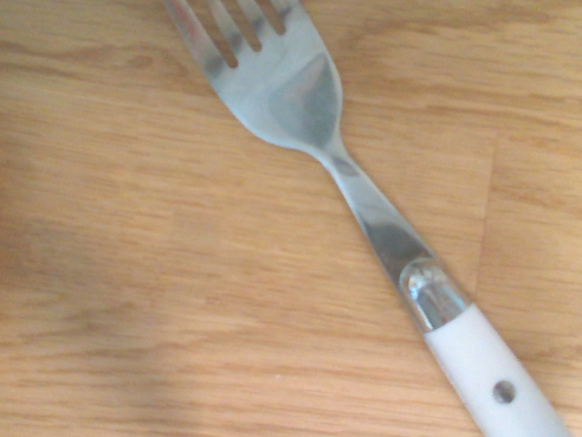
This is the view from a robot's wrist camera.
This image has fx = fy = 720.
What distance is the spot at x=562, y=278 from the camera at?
175 millimeters

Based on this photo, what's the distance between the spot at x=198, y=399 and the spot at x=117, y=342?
24 millimeters

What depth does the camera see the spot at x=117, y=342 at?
173 millimeters

